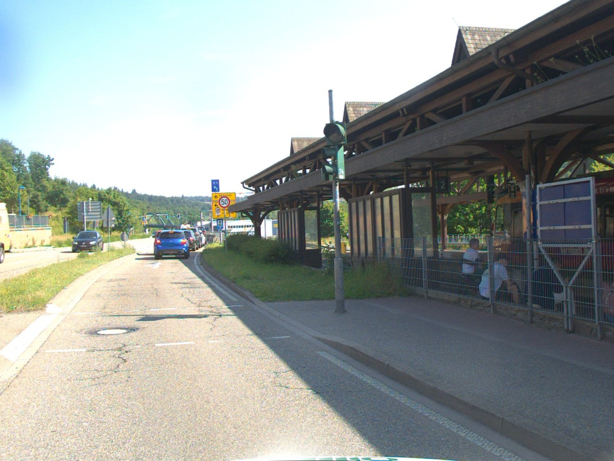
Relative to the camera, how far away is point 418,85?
583 inches

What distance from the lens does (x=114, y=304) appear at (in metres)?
13.4

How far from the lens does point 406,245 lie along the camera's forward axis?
46.9ft

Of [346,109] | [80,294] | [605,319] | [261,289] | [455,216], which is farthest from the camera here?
[455,216]

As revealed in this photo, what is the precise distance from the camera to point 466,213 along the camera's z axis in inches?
2108

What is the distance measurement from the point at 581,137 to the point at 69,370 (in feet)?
29.3

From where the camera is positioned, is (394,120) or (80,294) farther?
(394,120)

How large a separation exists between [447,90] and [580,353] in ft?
36.0

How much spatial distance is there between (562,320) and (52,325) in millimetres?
8029

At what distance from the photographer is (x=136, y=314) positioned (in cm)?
1154

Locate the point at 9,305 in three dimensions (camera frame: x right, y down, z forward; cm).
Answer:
(-573, 138, 1203)

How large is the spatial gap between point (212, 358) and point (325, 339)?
5.61 ft

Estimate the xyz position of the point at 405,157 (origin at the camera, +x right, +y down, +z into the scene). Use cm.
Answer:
(211, -148, 1315)

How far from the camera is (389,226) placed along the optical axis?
15430mm

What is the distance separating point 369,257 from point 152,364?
1047cm

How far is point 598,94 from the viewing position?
24.8ft

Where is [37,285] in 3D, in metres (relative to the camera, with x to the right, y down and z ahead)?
(-6.56, 1.26, 15.17)

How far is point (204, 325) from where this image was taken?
33.0 feet

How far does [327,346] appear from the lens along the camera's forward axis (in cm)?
814

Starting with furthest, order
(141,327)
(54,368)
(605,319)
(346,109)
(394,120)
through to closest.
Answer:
(346,109) > (394,120) > (141,327) > (605,319) > (54,368)

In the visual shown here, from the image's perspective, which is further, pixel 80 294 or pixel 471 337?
pixel 80 294

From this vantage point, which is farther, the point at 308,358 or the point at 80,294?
the point at 80,294

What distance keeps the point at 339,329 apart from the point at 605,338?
362 cm
